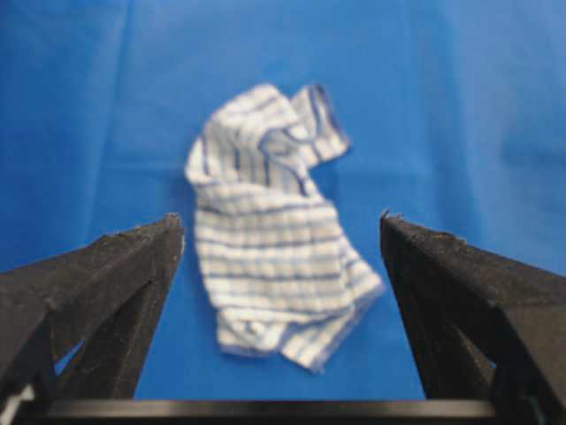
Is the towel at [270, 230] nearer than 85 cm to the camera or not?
yes
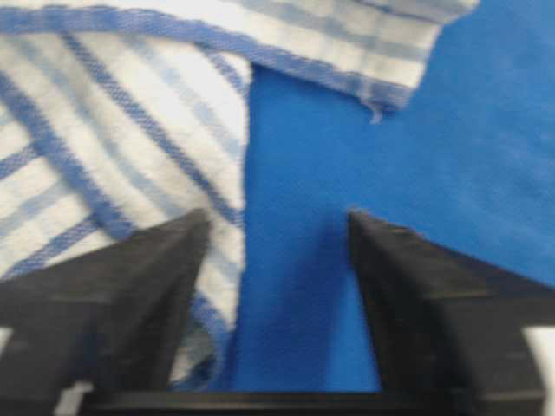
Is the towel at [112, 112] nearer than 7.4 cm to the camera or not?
no
